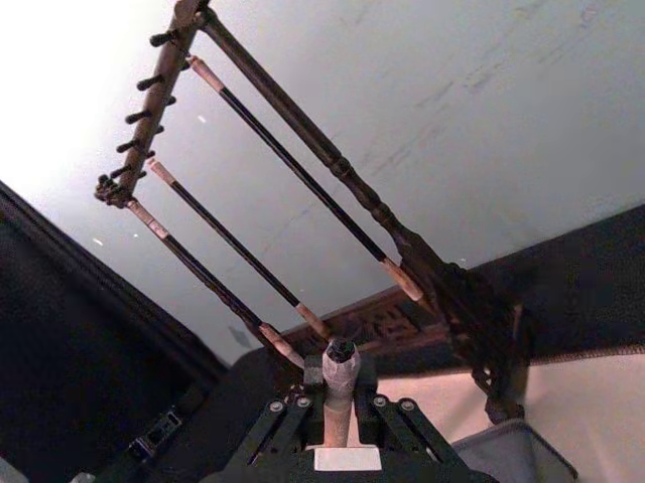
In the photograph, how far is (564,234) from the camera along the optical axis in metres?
0.380

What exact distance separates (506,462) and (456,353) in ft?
0.247

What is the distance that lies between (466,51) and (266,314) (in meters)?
0.613

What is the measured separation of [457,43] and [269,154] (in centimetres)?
26.4

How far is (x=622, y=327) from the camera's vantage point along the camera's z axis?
0.262m

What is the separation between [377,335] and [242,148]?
313mm

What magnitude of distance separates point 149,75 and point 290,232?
28.8cm

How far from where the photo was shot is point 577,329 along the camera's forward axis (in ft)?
0.947

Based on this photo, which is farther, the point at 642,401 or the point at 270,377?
the point at 270,377

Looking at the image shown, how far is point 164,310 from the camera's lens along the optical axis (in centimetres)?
107.3

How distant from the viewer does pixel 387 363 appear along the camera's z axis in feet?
1.458

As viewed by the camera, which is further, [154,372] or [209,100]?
[154,372]

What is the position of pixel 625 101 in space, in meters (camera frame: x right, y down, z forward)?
(0.231, -0.107, 0.298)

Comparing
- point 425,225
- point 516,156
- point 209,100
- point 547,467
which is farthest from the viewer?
point 209,100

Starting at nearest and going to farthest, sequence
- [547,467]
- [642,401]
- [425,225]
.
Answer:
[547,467], [642,401], [425,225]

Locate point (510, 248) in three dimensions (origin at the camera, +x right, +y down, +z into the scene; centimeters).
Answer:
(20.6, 0.7, 42.8)

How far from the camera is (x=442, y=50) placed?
335mm

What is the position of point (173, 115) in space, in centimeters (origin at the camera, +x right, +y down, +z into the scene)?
(-20.3, -17.7, 54.9)

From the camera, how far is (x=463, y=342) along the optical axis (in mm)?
265

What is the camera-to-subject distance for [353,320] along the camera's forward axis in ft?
1.167

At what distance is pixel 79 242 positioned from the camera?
1050 millimetres

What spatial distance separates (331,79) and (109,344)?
0.914m

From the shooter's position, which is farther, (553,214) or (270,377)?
(270,377)
